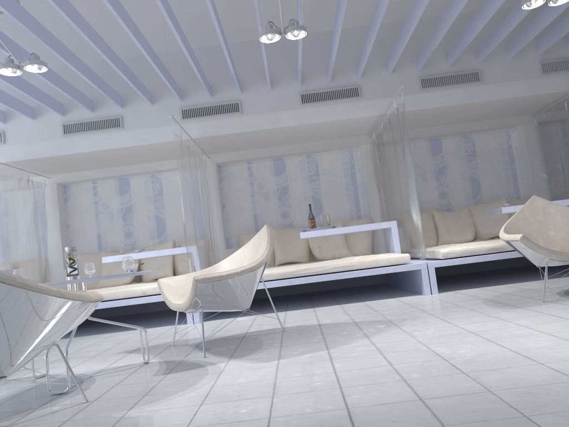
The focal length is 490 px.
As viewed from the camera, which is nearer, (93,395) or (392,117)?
(93,395)

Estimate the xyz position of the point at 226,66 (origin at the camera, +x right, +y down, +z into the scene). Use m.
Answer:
(-0.68, -1.73, 5.79)

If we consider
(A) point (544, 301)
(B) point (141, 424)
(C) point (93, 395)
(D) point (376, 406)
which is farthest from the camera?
(A) point (544, 301)

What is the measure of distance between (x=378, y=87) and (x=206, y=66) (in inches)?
79.5

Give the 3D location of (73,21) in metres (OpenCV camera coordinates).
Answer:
(-1.59, -1.44, 3.71)

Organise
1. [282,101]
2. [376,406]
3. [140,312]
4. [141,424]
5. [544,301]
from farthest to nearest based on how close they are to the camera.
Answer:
[140,312] → [282,101] → [544,301] → [141,424] → [376,406]

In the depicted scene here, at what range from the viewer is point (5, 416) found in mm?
2075

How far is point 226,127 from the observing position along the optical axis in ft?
18.8

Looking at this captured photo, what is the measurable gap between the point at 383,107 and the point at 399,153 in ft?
2.73

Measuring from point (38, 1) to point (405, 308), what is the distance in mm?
4195

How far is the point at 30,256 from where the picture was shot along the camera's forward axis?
19.9 ft

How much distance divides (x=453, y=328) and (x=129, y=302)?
9.82 feet

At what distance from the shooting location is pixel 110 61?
446 centimetres

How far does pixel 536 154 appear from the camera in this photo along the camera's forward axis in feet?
21.7

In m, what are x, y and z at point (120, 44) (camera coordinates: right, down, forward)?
(-1.83, -1.89, 5.50)

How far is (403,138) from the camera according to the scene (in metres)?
4.68

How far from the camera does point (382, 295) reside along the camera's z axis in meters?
5.01

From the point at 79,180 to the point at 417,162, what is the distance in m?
4.67

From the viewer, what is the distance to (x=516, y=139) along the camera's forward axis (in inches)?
270

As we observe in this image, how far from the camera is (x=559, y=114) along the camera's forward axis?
600cm

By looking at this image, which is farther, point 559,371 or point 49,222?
point 49,222

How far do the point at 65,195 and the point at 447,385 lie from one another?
6.41 meters

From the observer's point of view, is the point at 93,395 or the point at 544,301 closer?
the point at 93,395
